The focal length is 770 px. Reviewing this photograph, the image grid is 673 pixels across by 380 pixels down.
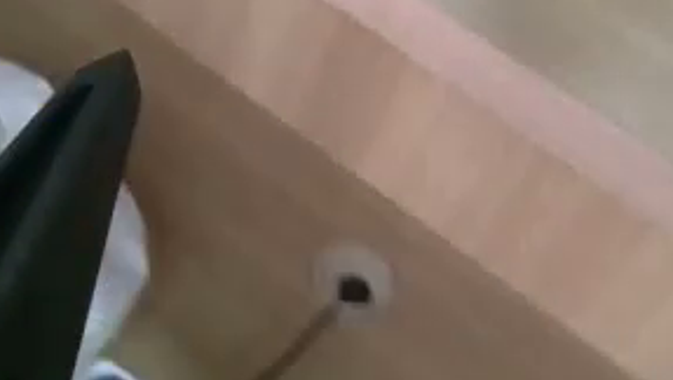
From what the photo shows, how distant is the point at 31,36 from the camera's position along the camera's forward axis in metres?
0.589

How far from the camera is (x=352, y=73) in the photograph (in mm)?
543

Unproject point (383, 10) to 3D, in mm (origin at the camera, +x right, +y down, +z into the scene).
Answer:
(18, -69, 289)

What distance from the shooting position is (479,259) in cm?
56.8

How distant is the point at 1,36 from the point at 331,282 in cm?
31.0

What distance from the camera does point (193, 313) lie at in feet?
1.554

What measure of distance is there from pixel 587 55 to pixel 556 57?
18 mm

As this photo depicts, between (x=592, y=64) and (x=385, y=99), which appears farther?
(x=385, y=99)

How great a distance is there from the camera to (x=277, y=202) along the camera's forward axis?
0.553 metres

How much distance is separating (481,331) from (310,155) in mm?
182

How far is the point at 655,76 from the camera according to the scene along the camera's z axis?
1.001 feet

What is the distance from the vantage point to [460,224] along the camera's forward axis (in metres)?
0.561

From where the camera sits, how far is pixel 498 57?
0.280m

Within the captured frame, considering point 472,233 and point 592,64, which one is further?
point 472,233

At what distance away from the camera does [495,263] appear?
1.847 ft

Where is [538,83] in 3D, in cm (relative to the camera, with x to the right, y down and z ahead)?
(7.4, -4.0, 27.8)

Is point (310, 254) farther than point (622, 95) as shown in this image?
Yes

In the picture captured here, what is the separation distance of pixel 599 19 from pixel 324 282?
267 millimetres

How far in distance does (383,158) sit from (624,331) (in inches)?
8.17

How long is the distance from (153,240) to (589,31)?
0.306 metres

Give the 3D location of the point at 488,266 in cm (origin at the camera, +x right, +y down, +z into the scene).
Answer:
(11.2, 5.5, 56.7)
